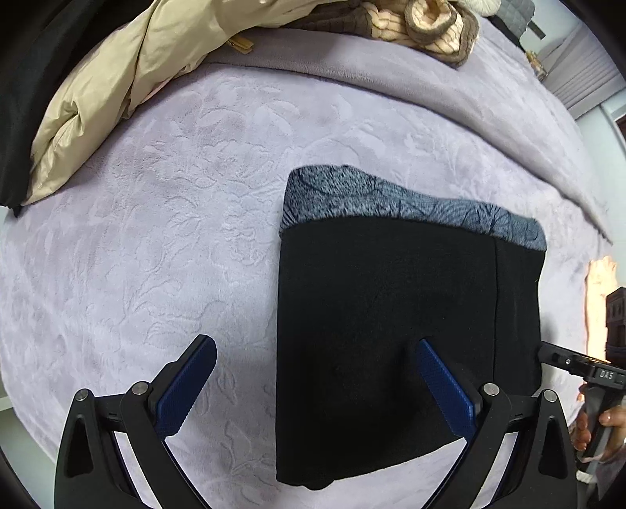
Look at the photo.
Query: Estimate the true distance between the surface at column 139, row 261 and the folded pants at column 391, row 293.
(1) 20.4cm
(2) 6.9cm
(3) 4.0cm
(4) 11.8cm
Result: 1
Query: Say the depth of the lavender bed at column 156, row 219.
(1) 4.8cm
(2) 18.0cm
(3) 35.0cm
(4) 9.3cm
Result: 2
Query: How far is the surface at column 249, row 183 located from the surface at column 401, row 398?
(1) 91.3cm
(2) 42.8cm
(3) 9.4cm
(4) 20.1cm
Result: 4
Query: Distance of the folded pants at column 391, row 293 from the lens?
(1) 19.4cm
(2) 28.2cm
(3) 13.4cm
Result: 3
